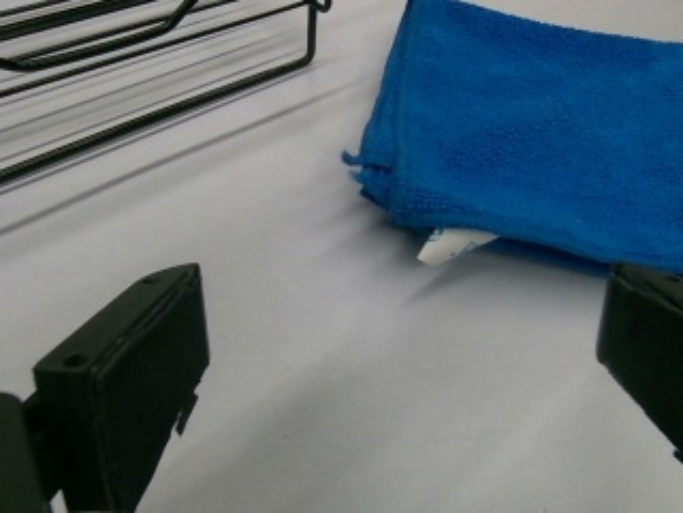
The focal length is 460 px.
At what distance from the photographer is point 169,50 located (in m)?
0.241

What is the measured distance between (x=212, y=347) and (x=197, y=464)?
3.5 cm

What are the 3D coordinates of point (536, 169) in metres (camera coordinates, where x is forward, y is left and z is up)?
(0.181, -0.077, 0.034)

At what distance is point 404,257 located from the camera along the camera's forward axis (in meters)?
0.170

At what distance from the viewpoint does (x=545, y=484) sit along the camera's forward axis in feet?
0.412

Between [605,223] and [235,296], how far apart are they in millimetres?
134

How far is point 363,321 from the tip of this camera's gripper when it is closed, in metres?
0.043

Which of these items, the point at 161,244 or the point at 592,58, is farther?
the point at 592,58

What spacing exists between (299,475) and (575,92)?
0.659ft

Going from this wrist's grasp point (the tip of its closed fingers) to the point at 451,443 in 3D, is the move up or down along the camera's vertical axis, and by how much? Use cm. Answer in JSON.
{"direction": "down", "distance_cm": 4.6}

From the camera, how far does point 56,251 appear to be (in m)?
0.166

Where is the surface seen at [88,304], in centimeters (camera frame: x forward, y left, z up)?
(15.4, 8.3, -1.6)

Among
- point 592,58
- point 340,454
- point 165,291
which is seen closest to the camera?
point 165,291

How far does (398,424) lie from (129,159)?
0.150m

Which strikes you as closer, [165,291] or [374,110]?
[165,291]

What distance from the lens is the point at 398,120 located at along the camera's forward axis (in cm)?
18.4

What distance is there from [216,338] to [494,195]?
109 millimetres

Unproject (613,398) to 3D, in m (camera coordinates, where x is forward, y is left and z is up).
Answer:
(0.140, -0.084, -0.044)

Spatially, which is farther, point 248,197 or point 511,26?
point 511,26

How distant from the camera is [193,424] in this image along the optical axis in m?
0.133

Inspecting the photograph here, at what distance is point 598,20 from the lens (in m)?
0.282

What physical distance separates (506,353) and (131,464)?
11.6cm

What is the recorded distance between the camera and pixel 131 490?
69mm

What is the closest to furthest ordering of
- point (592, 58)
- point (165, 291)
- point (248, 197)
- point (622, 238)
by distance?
point (165, 291)
point (622, 238)
point (248, 197)
point (592, 58)

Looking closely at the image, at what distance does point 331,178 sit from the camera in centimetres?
19.2

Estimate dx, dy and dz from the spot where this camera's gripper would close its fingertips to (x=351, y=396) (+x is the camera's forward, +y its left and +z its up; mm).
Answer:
(26, 10, -34)

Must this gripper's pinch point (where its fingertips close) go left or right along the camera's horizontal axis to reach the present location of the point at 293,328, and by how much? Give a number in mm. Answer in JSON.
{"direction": "left", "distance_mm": 28}
